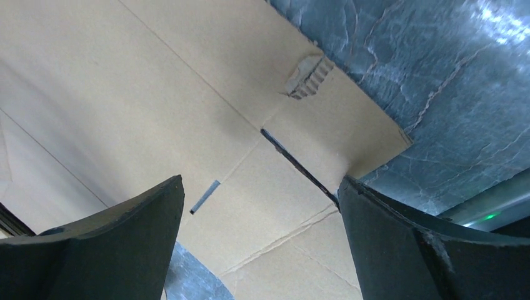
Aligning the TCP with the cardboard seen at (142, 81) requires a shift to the left.
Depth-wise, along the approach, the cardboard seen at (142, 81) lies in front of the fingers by 7.2 centimeters.
